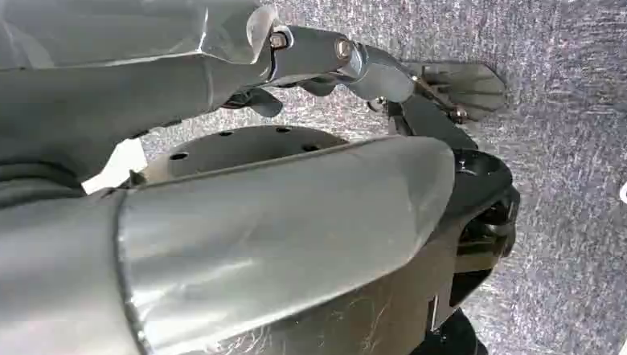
By my estimate, the spot at pixel (575, 79) is 50 centimetres from the camera.
The real-world distance between the spot at pixel (497, 51) and the spot at pixel (572, 177) is approximately 24 centimetres.
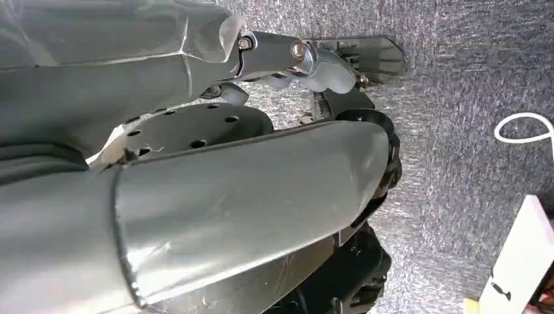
By my estimate, the spot at pixel (370, 48) is 57 centimetres from the camera.
The real-world distance between the spot at pixel (370, 48) and the spot at pixel (550, 89) is approximately 31 centimetres.
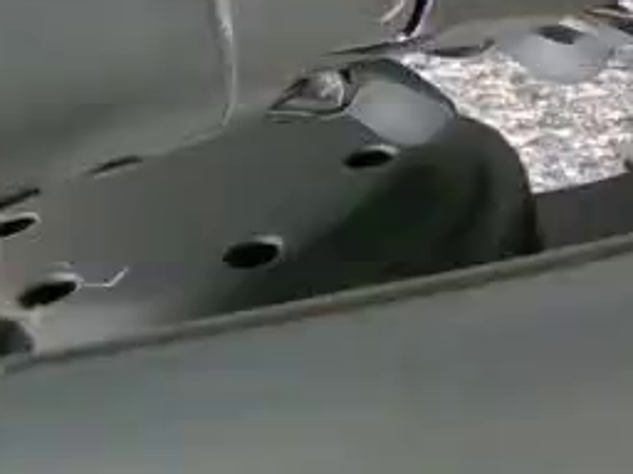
By my estimate, the spot at pixel (300, 178) is 19 centimetres from the camera.
The real-world distance between the spot at pixel (13, 250) and the spot at pixel (352, 216) is approximately 6 centimetres.
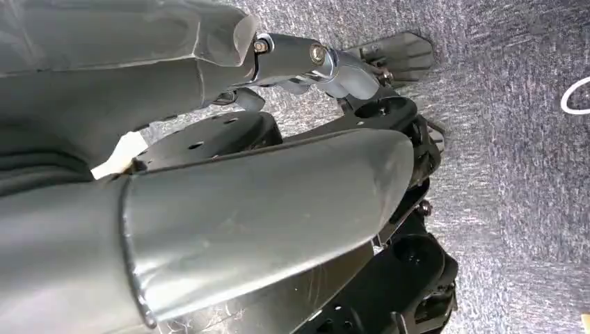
By my estimate, the spot at pixel (357, 287) is 31 centimetres from the camera.
The real-world distance between the spot at pixel (586, 238) and the spot at pixel (355, 36) is approximately 62 centimetres.
